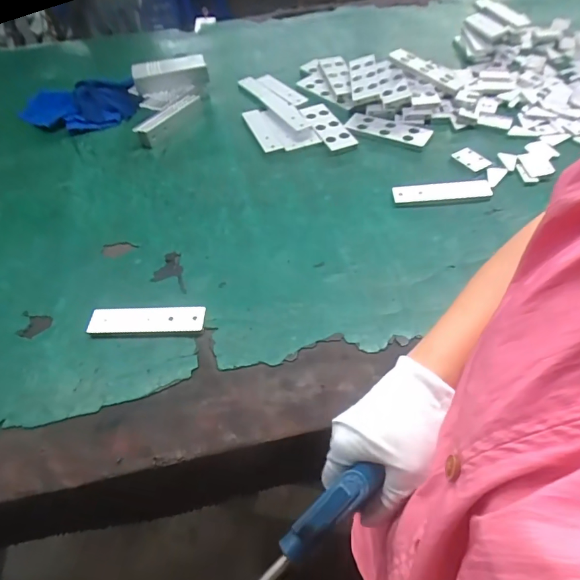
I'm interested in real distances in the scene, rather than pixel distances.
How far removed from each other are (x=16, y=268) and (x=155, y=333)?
27.9cm

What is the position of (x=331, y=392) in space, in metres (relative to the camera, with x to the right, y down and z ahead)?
(0.049, 0.121, 0.484)

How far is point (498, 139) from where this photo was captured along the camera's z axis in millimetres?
746

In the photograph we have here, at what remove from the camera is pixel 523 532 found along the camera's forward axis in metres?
0.148

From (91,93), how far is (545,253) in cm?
94.6

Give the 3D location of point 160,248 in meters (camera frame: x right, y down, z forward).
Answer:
(-0.201, -0.064, 0.638)

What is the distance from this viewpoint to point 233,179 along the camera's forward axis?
0.735m

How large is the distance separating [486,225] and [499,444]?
0.529 m

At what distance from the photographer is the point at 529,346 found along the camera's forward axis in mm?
185

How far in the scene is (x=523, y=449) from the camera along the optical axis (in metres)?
0.171

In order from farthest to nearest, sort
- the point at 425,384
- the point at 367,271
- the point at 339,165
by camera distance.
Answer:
the point at 339,165 > the point at 367,271 > the point at 425,384

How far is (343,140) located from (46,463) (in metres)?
0.676

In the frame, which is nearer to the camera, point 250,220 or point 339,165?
point 250,220

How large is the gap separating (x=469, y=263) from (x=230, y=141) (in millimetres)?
496

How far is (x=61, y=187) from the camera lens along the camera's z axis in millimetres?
741

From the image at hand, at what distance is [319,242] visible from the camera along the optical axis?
63.5 cm

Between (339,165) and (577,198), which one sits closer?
(577,198)

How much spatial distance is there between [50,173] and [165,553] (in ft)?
2.902

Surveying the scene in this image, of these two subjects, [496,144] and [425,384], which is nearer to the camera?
[425,384]

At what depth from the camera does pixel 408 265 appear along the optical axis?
599 millimetres

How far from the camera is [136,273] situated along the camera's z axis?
617mm

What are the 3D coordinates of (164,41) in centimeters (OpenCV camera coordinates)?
(-32.6, -64.6, 106.9)

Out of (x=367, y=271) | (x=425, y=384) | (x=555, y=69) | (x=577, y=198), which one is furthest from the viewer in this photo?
(x=555, y=69)
